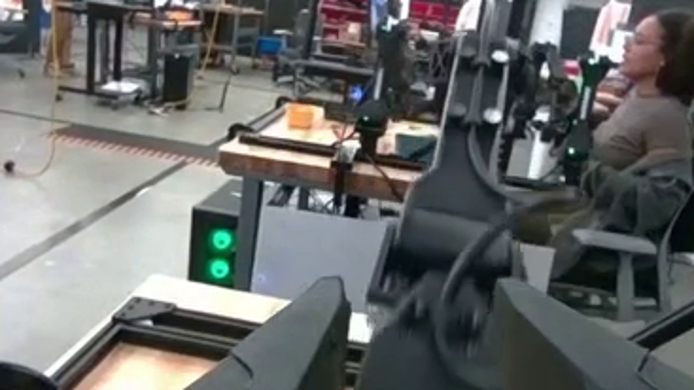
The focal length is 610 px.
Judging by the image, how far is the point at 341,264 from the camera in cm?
170.0

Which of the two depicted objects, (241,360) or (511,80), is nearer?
(241,360)

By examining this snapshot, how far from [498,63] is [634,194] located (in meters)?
1.521

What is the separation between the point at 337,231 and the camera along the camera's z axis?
168.8 centimetres

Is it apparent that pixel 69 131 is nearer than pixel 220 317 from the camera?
No

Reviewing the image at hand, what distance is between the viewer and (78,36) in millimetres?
5992

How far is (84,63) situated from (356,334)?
19.380 feet

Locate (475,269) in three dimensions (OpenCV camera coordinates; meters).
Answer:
(0.070, 0.040, 0.329)

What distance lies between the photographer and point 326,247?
170.0 centimetres

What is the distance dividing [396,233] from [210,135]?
5198mm

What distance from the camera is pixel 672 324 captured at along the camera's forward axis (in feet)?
2.148

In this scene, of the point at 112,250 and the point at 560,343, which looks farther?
the point at 112,250

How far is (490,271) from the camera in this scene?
0.333 meters

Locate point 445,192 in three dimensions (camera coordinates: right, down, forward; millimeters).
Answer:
(60, -2, 372)

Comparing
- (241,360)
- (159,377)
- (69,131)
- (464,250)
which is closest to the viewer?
(241,360)

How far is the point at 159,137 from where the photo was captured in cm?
515.2

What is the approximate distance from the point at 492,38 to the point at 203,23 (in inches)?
223.10

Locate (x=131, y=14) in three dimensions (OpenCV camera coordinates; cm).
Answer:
(-193.7, -162.6, 560.4)

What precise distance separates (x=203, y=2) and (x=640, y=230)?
15.672 feet

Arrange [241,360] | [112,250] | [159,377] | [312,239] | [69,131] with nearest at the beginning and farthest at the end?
[241,360] → [159,377] → [312,239] → [112,250] → [69,131]

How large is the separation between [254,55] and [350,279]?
4501 mm

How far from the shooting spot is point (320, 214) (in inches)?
66.69

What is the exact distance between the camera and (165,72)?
578.0 centimetres
